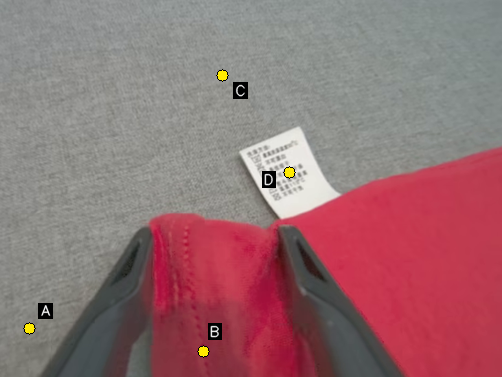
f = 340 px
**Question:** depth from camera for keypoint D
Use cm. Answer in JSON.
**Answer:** {"value_cm": 12.5}

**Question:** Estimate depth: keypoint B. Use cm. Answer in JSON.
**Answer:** {"value_cm": 8.8}

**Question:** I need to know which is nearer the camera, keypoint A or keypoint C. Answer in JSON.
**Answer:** {"value": "keypoint A"}

